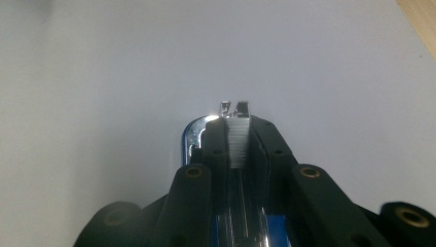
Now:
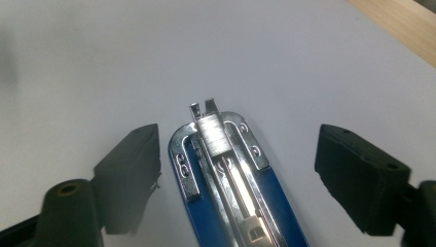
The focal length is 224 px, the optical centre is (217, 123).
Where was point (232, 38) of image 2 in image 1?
[281, 36]
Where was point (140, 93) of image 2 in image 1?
[170, 65]
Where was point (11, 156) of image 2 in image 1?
[27, 90]
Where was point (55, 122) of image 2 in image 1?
[77, 68]
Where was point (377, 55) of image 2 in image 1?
[429, 103]
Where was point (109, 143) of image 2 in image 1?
[125, 108]
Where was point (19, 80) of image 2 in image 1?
[53, 12]
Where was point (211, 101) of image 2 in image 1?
[244, 104]
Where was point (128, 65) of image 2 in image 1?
[166, 31]
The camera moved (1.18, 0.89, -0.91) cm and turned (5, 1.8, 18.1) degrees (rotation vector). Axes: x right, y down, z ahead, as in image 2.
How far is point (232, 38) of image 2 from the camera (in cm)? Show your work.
Same point in image 1: (281, 36)
Lens distortion: small
Corrected for the turn = (281, 36) rotated by (-5, -1.8, -18.1) degrees = (246, 44)
Shift in x = 246 - 232 = 14 px
Pixels from centre = 246 - 217 = 29 px
Depth = (focal length · move right - pixels from centre · move ahead) / shift = (224 · 1.18 - 29 · (-0.91)) / 14 = (264.32 - (-26.39)) / 14 = 290.71 / 14 = 20.8 cm
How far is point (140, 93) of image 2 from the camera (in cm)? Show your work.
Same point in image 1: (170, 65)
Lens distortion: small
Corrected for the turn = (170, 65) rotated by (-5, -1.8, -18.1) degrees = (151, 103)
Shift in x = 151 - 140 = 11 px
Pixels from centre = 151 - 217 = -66 px
Depth = (focal length · move right - pixels from centre · move ahead) / shift = (224 · 1.18 - (-66) · (-0.91)) / 11 = (264.32 - 60.06) / 11 = 204.26 / 11 = 18.6 cm
